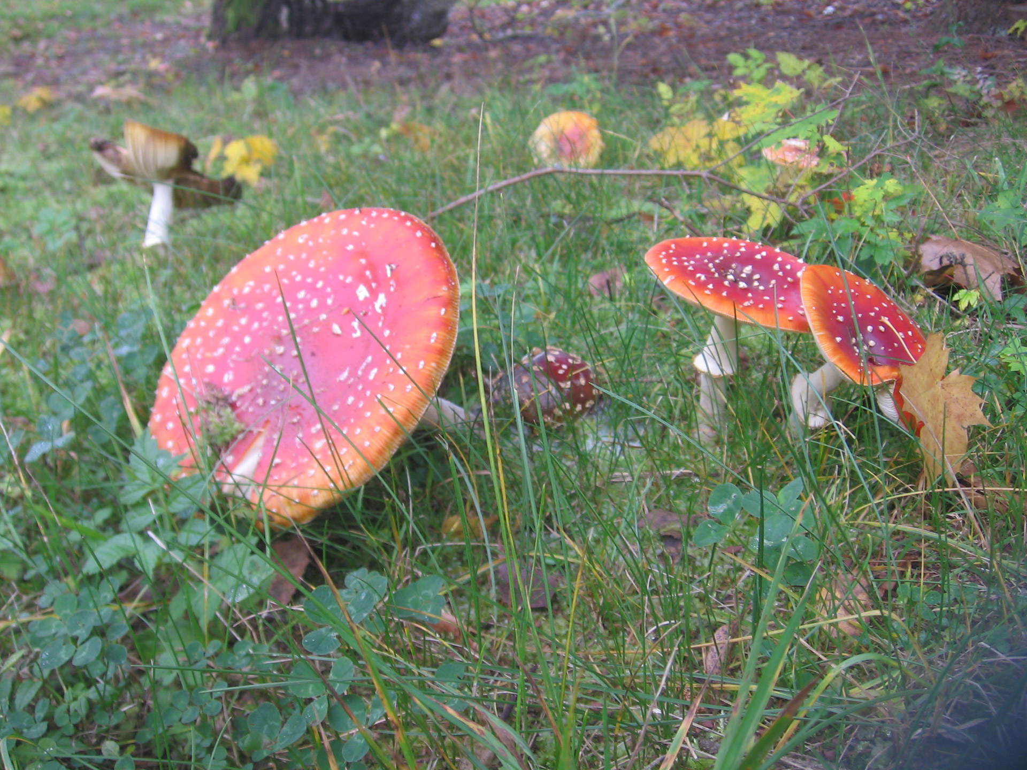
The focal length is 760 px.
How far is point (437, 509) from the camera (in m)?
0.461
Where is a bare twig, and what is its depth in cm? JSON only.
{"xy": [603, 171], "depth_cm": 57.5}
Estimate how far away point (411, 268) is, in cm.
44.4
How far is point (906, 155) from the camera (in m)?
0.476
